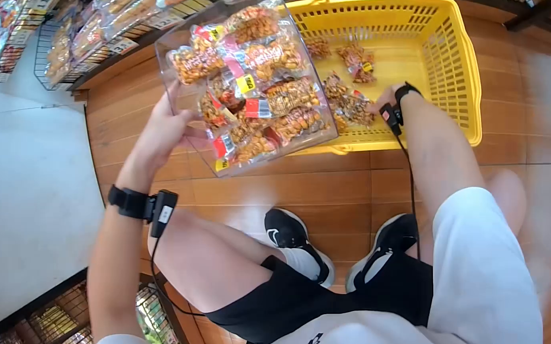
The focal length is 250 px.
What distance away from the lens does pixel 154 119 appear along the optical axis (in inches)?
12.28

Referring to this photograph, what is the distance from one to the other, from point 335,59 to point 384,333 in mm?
659

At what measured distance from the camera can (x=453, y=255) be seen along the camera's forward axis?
0.178 meters

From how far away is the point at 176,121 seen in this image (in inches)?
12.52

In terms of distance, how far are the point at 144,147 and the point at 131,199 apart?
0.071m

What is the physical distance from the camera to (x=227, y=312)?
16.74 inches

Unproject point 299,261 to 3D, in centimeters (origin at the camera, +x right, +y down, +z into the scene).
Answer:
(6.4, 23.7, 61.8)

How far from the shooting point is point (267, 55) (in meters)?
0.323

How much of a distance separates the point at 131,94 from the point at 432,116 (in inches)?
44.40

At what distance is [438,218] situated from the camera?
0.212 meters

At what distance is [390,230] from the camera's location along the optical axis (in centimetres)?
65.9

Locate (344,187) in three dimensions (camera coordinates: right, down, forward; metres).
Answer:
(0.205, 0.044, 0.707)

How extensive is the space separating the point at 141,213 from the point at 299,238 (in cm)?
49.6

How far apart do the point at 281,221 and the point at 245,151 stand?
39.4 centimetres

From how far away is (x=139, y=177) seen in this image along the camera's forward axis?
287 millimetres

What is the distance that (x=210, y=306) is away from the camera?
1.293ft

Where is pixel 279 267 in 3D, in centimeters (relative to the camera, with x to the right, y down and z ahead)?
(0.8, 19.3, 46.9)
